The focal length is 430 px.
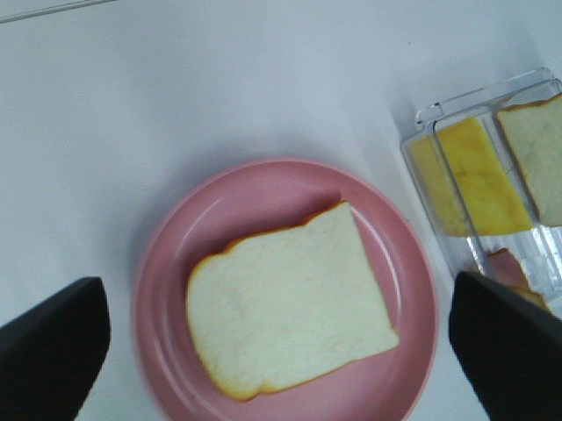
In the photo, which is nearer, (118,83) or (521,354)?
(521,354)

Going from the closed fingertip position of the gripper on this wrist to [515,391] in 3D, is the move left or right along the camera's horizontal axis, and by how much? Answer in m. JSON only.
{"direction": "right", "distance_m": 0.051}

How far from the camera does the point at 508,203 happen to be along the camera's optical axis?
277 mm

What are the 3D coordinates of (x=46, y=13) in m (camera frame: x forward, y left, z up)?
(0.296, 0.157, 0.120)

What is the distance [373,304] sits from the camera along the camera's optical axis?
30.3 cm

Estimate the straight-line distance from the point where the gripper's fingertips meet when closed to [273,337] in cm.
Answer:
17.1

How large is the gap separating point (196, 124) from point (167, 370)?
0.167 metres

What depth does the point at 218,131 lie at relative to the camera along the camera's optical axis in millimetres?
319

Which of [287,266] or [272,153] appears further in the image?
[272,153]

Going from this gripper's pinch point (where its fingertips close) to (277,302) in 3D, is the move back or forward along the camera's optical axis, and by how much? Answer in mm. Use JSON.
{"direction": "forward", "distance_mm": 162}

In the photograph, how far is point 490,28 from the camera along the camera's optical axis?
15.61 inches

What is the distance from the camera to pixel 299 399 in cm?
30.5

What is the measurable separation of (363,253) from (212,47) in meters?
0.187

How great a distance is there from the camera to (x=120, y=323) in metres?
0.287

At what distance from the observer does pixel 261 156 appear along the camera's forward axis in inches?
12.84

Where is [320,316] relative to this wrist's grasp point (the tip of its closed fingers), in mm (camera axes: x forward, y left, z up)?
(169, -27, -52)

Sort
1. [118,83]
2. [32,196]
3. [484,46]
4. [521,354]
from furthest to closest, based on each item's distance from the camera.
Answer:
[484,46], [118,83], [32,196], [521,354]

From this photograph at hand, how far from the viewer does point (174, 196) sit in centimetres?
30.6

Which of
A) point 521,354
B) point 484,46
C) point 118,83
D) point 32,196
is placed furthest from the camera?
point 484,46

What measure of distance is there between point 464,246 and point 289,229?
134mm

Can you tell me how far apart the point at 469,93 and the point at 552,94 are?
0.078 meters

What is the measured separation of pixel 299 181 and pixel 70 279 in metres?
0.167

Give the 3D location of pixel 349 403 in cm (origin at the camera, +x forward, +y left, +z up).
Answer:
(31.0, -5.0, -15.1)

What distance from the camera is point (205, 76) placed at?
0.321 m

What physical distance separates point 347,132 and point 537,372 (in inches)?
10.78

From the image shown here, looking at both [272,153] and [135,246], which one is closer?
[135,246]

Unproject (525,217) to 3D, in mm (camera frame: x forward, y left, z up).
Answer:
(275, -155, -17)
